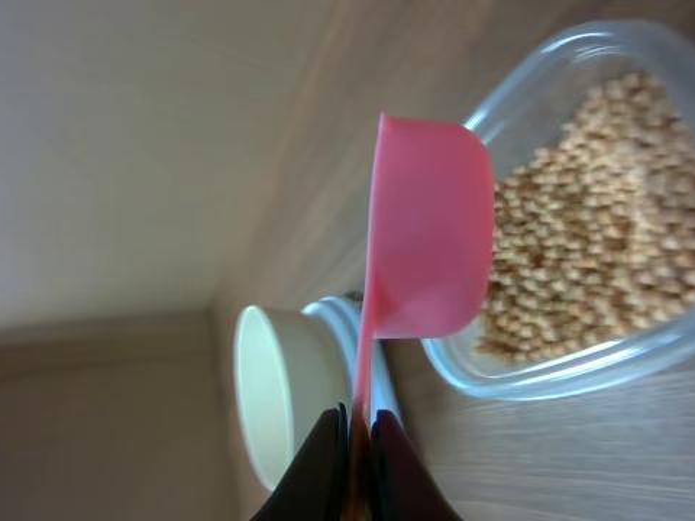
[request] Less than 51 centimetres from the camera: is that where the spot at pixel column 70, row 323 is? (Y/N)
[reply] N
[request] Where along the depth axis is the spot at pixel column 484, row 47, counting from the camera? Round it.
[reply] 29 centimetres
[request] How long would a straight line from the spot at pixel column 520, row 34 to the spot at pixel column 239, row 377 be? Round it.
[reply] 41 centimetres
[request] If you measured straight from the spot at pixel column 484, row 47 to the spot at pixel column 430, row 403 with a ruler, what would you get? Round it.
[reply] 26 centimetres
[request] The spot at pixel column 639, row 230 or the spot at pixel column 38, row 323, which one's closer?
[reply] The spot at pixel column 639, row 230
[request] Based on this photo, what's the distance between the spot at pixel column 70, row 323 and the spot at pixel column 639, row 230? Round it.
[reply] 120 centimetres
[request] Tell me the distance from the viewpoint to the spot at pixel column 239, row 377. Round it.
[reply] 51 centimetres
